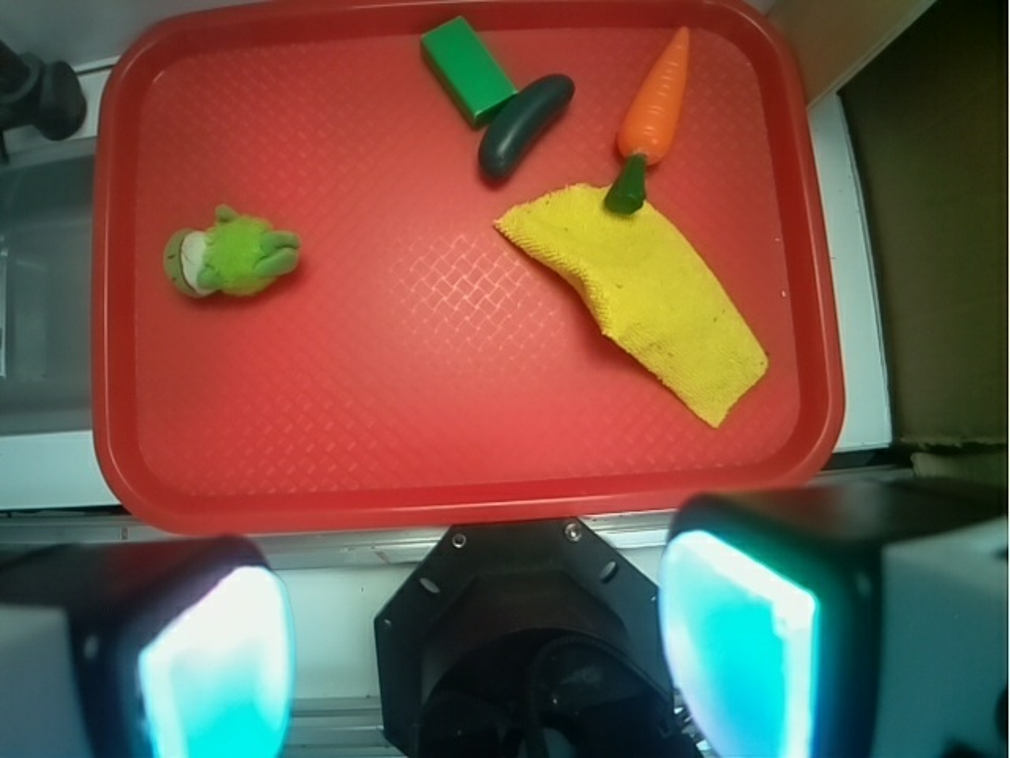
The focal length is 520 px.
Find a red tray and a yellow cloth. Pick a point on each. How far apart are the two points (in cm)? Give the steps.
Red tray: pixel (144, 476), depth ~ 27.6 cm
Yellow cloth: pixel (655, 291), depth ~ 26.4 cm
Offset across the image ~ 29.0 cm
Depth offset = 27.6 - 26.4 = 1.2 cm
Distance = sqrt(offset across the image**2 + depth offset**2) = sqrt(29.0**2 + 1.2**2) = 29.0 cm
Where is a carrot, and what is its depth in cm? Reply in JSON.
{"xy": [658, 98], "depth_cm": 27.2}
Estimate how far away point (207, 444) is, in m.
0.28
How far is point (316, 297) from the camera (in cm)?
28.7
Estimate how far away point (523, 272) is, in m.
0.29
